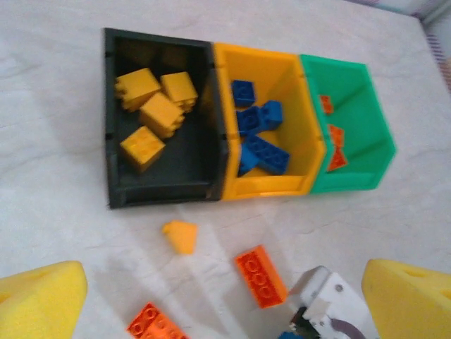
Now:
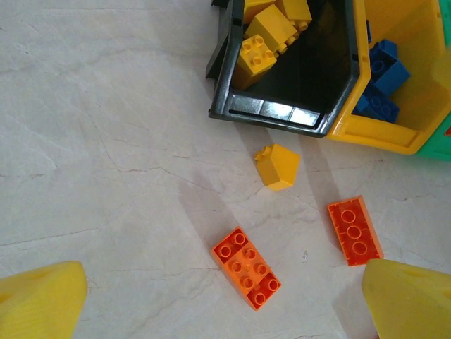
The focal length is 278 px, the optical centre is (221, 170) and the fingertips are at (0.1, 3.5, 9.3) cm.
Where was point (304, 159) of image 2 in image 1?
[211, 220]
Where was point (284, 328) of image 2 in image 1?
out of view
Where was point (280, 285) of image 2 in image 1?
out of view
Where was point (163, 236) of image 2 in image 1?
[83, 325]
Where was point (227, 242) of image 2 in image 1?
[140, 319]
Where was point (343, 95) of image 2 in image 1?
[220, 168]
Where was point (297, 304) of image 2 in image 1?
out of view
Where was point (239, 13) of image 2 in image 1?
[110, 127]
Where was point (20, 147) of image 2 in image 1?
out of view
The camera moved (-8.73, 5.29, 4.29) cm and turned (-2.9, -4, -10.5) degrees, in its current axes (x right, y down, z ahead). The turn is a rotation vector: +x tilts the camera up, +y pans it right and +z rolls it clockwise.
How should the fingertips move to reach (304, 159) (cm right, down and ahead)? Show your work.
In image 1: (211, 220)
Lens distortion: small
Corrected for the turn = (211, 220) rotated by (2.9, 4, 10.5) degrees = (223, 205)
Shift in x = 223 - 304 = -81 px
Pixels from centre = 223 - 221 = 2 px
Depth = (focal length * move right - pixels from centre * move ahead) / shift = (278 * (-8.73) - 2 * 4.29) / (-81) = (-2426.94 - 8.58) / (-81) = -2435.52 / (-81) = 30.1 cm
Right of the camera = (x - centre x) * depth / focal length = (304 - 221) * 30.1 / 278 = 9.0 cm
Down from the camera = (y - centre y) * depth / focal length = (159 - 170) * 30.1 / 278 = -1.2 cm
From the fingertips = (right, down, depth) - fingertips = (9.0, -1.2, 30.1) - (0.1, 3.5, 9.3) = (8.9, -4.7, 20.8) cm
Between the fingers? no
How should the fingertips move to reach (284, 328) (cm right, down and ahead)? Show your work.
In image 1: out of view, so can't triangulate
Depth by eye: about 24.8 cm
Right of the camera = (x - centre x) * depth / focal length = (284 - 221) * 24.8 / 278 = 5.6 cm
Down from the camera = (y - centre y) * depth / focal length = (328 - 170) * 24.8 / 278 = 14.1 cm
From the fingertips = (right, down, depth) - fingertips = (5.6, 14.1, 24.8) - (0.1, 3.5, 9.3) = (5.5, 10.6, 15.5) cm
Between the fingers? no
